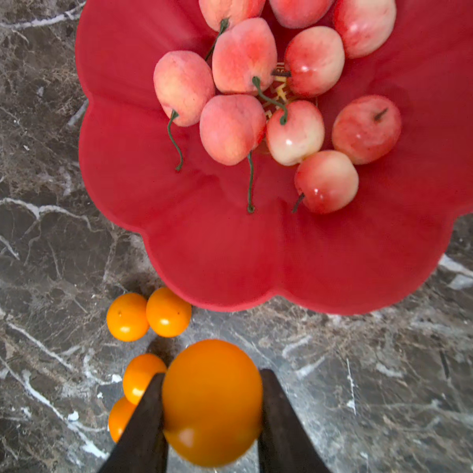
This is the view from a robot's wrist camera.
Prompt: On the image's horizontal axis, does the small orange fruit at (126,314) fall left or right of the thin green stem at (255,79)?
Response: left

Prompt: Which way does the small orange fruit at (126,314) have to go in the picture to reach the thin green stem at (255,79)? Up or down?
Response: up

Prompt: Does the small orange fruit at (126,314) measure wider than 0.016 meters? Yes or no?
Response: yes

